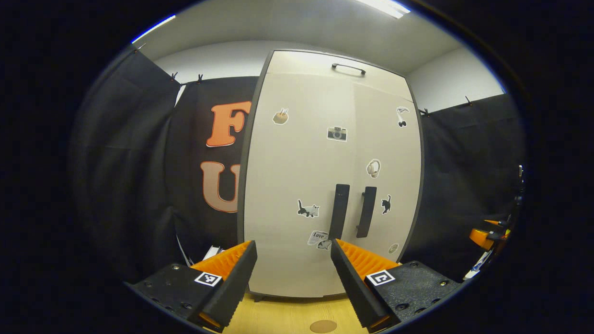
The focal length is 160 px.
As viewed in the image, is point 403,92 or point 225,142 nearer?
point 403,92

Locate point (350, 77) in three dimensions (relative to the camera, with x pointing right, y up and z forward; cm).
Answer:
(19.3, 36.4, 43.7)

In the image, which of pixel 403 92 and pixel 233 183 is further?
pixel 233 183

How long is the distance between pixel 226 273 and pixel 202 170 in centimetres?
89.2

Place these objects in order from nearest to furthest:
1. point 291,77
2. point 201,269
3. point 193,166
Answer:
point 201,269 → point 291,77 → point 193,166

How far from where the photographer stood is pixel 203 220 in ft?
2.55

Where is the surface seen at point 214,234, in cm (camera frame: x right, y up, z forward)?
(-52.6, -48.7, 78.3)

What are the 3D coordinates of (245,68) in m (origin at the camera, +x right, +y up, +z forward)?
(-0.418, 0.908, 0.946)

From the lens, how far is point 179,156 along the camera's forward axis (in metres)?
0.76

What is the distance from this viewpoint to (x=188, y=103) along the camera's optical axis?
0.81 metres

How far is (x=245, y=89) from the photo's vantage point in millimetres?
901

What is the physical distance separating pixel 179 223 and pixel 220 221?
0.987 ft

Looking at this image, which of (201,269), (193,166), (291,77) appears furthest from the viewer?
(193,166)

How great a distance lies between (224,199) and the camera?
807 mm

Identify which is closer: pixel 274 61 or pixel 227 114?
pixel 274 61

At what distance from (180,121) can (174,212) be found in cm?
68.3

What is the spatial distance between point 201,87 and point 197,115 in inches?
11.60

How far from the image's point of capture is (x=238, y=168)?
827mm

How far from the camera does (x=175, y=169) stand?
0.73 m

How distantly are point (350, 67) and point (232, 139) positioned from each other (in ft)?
2.47

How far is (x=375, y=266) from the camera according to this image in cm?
7.8

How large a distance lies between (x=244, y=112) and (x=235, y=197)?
1.955ft

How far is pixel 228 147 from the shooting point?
0.83 metres
